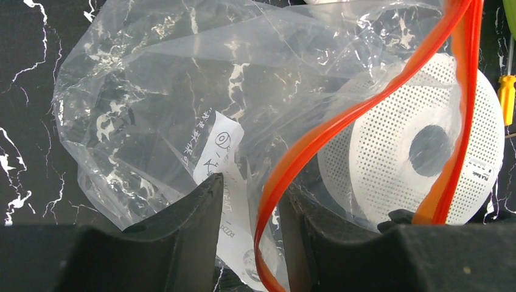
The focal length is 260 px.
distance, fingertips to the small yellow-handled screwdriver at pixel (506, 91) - 42cm.
